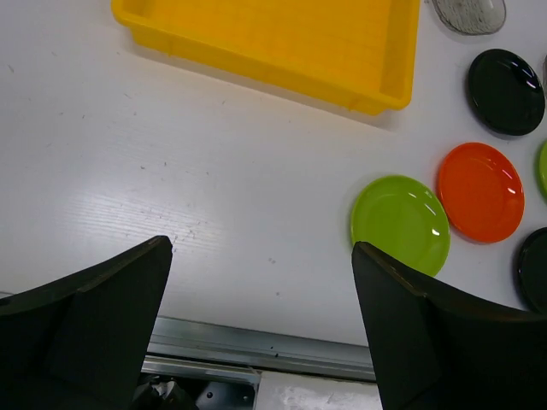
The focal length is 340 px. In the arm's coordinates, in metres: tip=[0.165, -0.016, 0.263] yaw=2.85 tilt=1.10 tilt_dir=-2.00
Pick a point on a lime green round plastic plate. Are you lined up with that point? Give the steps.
Lime green round plastic plate: pixel (397, 215)
Spot straight below the gripper: (213, 264)
Error right in the picture ≈ 0.244 m
Error up in the picture ≈ 0.069 m
Picture right, in the arm's axes = (cos(yaw), sin(yaw)) = (cos(2.85), sin(2.85)) = (-0.958, 0.287)
Picture up, in the arm's axes = (-sin(yaw), cos(yaw)) = (-0.287, -0.958)
Move = error right · picture right + error up · picture up = 0.244 · (-0.958, 0.287) + 0.069 · (-0.287, -0.958) = (-0.254, 0.004) m
New position = tip + move = (0.165, -0.016) + (-0.254, 0.004) = (-0.089, -0.012) m
Distance to move = √((-0.254)² + 0.004²) = 0.254 m
Lined up (within 0.02 m)? 0.254 ≥ 0.02, so no
